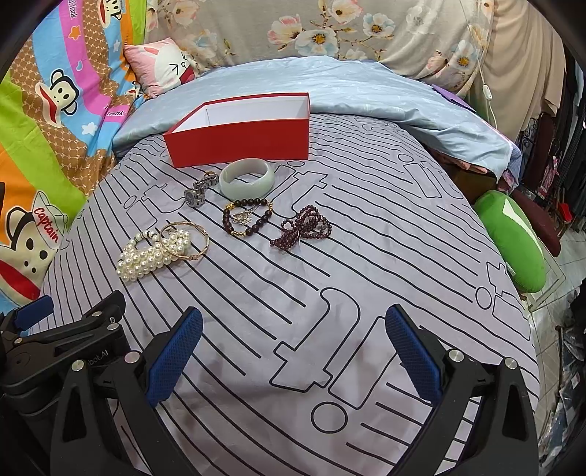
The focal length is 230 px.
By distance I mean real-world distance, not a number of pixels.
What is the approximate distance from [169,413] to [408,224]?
296mm

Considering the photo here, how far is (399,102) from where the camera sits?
477 millimetres

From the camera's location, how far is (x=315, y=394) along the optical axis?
137 mm

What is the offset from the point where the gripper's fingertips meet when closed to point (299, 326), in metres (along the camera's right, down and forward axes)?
(0.003, 0.027, 0.042)

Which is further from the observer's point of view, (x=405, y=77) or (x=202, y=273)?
(x=405, y=77)

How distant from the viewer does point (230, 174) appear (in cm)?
29.1

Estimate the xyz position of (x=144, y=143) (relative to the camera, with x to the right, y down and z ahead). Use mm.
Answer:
(-382, -262, 440)

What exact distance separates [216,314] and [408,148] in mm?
394

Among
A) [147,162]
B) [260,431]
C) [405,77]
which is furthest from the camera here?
[405,77]

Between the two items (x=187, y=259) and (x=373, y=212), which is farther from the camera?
(x=373, y=212)

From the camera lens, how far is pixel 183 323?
9.1 centimetres

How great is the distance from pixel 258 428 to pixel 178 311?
122 millimetres

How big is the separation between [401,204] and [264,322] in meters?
0.21

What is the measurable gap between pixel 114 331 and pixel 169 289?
4.81 inches

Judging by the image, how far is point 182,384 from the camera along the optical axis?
0.453 ft

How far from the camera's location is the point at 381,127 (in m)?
0.40

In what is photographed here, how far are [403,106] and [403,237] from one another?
1.483ft

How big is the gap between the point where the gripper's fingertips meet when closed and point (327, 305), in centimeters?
6.1

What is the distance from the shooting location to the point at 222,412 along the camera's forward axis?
4.98 inches

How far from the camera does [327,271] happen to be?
8.02 inches

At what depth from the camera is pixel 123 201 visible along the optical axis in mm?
287

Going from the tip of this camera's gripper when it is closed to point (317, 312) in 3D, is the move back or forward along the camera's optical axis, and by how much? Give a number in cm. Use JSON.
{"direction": "forward", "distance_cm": 4.9}

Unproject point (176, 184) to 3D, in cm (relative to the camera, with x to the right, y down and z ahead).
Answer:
(-17.8, -9.4, 30.2)

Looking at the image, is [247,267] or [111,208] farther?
[111,208]

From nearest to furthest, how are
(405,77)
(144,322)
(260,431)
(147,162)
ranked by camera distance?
(260,431) → (144,322) → (147,162) → (405,77)

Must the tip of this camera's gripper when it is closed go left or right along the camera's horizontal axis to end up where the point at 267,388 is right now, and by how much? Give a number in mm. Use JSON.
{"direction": "left", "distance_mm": 21}

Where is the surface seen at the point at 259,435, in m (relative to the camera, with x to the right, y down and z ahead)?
(-0.025, 0.133, 0.116)
